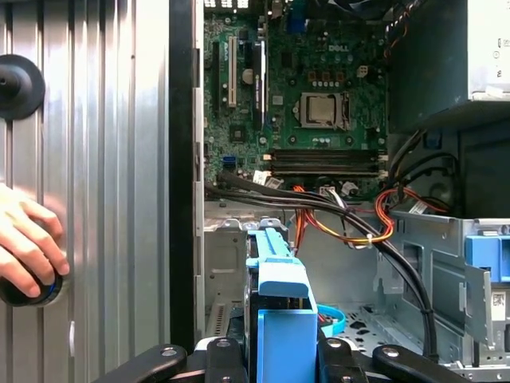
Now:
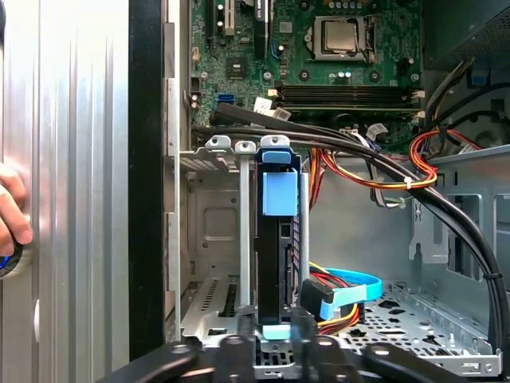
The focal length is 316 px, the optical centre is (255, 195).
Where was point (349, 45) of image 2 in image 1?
[328, 116]
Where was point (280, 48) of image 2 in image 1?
[273, 119]
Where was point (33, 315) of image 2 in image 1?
[68, 334]
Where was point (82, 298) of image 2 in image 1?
[110, 320]
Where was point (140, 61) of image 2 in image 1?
[177, 173]
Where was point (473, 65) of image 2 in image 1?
[428, 131]
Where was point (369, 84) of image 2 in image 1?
[344, 147]
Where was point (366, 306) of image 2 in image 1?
hidden
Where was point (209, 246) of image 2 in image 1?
[215, 277]
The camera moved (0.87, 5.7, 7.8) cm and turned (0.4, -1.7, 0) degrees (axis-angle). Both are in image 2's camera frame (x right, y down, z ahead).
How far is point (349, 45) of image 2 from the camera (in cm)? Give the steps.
Same point in image 1: (328, 116)
Lens distortion: small
Corrected for the turn = (328, 116) rotated by (-0.4, 1.7, 0) degrees = (338, 118)
Parallax in y = 118 − 45 = 73 px
Pixels from centre = 118 − 195 = -77 px
Depth = (focal length × move down − pixels from centre × move ahead) ÷ parallax = (316 × 5.7 − (-77) × 7.8) ÷ 73 = (1801.2 − (-600.6)) ÷ 73 = 2401.8 ÷ 73 = 32.9 cm
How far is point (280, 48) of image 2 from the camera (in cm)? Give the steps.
Same point in image 1: (273, 119)
Lens distortion: small
Corrected for the turn = (273, 119) rotated by (-0.4, 1.7, 0) degrees = (282, 121)
Parallax in y = 121 − 48 = 73 px
Pixels from centre = 121 − 195 = -74 px
Depth = (focal length × move down − pixels from centre × move ahead) ÷ parallax = (316 × 5.7 − (-74) × 7.8) ÷ 73 = (1801.2 − (-577.2)) ÷ 73 = 2378.4 ÷ 73 = 32.6 cm
